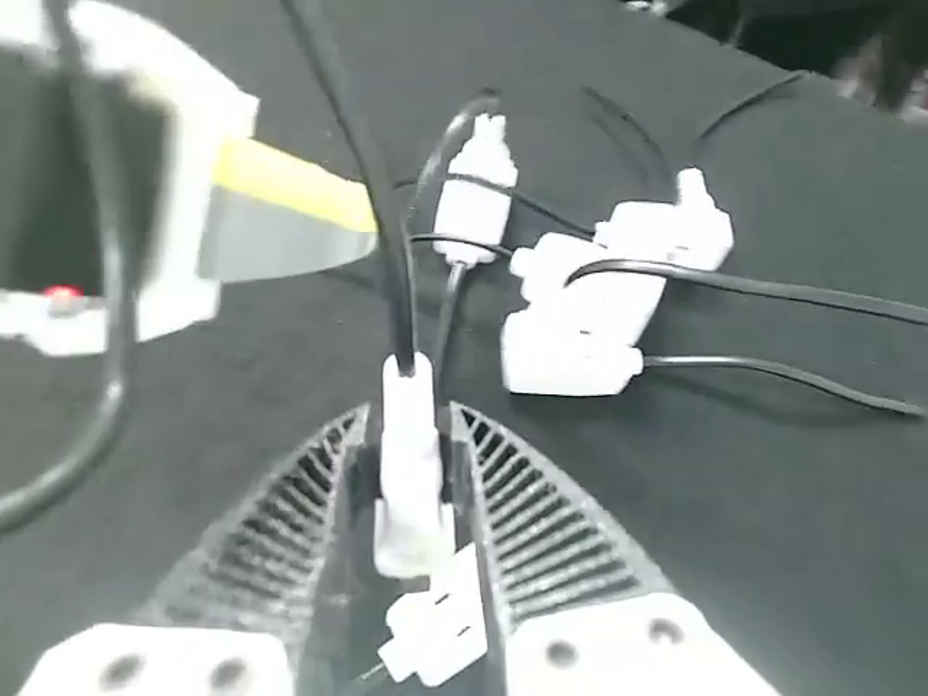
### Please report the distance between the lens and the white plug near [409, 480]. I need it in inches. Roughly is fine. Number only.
5

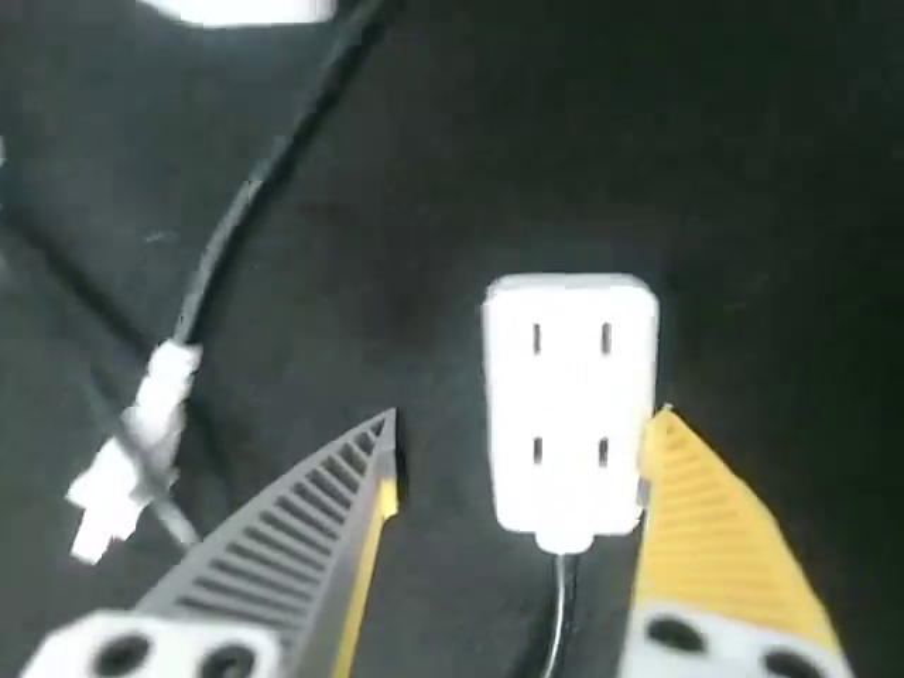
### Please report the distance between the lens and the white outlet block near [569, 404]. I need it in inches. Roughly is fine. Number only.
5

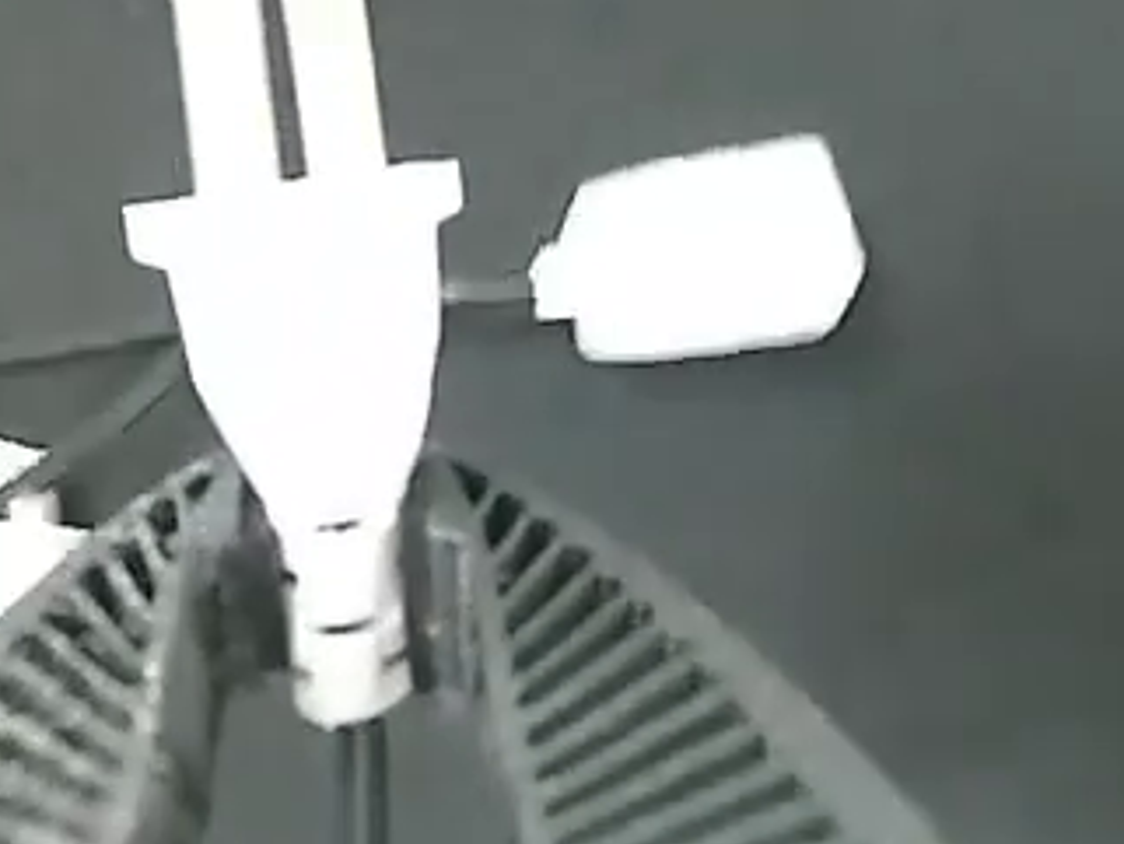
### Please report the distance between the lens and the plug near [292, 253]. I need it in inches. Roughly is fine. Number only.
4

